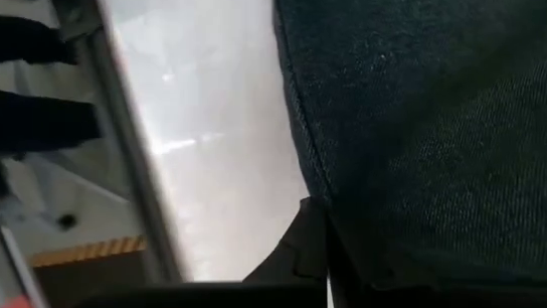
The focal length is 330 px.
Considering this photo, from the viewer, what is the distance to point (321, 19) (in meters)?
0.12

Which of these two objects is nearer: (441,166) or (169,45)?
(441,166)

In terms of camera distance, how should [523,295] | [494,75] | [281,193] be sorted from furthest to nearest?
[281,193], [494,75], [523,295]

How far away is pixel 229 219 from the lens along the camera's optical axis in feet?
0.52

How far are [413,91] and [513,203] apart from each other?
1.89 inches

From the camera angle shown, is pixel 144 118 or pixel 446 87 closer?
pixel 446 87

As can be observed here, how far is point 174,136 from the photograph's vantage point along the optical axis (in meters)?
0.16

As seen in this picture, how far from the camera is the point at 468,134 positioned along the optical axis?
0.10 m

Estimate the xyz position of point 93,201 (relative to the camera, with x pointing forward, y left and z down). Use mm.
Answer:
(1309, 704, 187)

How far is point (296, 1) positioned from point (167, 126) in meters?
0.08

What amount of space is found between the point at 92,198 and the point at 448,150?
143.7 cm

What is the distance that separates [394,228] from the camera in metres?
0.11

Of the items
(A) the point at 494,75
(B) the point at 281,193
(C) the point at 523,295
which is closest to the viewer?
(C) the point at 523,295

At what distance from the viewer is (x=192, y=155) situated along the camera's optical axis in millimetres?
158

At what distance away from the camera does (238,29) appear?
137 millimetres

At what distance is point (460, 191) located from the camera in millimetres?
103

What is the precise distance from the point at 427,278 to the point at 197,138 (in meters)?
0.12

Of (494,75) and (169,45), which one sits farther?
(169,45)

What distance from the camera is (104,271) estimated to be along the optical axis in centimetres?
133.7

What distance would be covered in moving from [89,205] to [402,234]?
144.2cm

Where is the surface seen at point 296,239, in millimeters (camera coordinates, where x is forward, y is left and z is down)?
(75, -5, 20)

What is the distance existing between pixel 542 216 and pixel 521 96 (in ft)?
0.13

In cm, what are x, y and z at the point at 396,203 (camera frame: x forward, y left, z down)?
(10.8, -4.2, 1.7)
